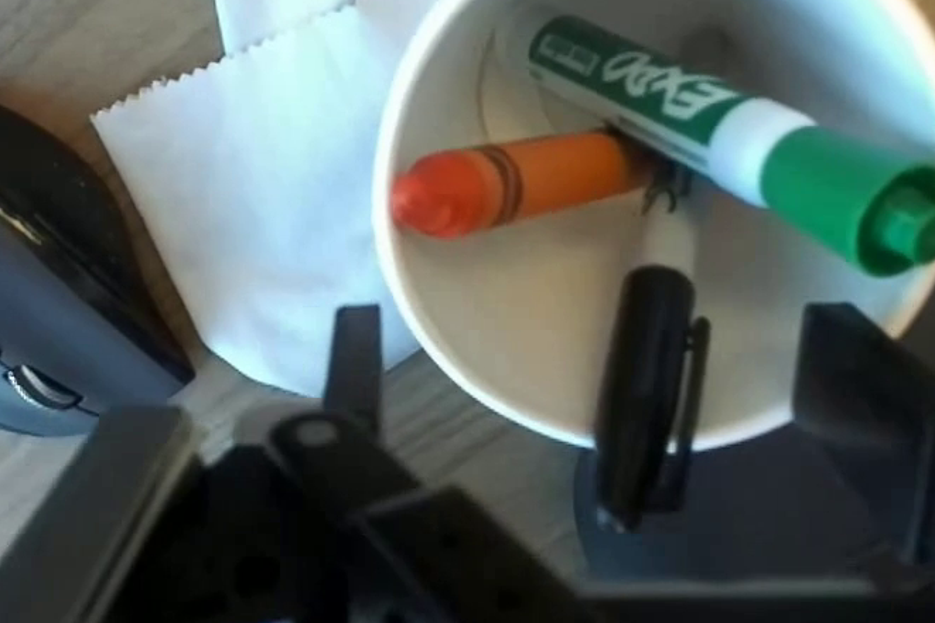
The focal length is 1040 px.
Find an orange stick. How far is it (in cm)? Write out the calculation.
Location: (549, 173)
Opposite edges: (513, 141), (529, 218)
Size in the image = sqrt((529 - 513)^2 + (218 - 141)^2) = 79 px
Actual size: about 1.4 cm
Distance = focal length * actual size / size in the image = 1040 * 1.4 / 79 = 18.4 cm
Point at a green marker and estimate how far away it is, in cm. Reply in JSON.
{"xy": [712, 132], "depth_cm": 17.2}
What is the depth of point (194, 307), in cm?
28.7
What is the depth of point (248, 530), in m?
0.114
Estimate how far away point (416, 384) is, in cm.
29.4
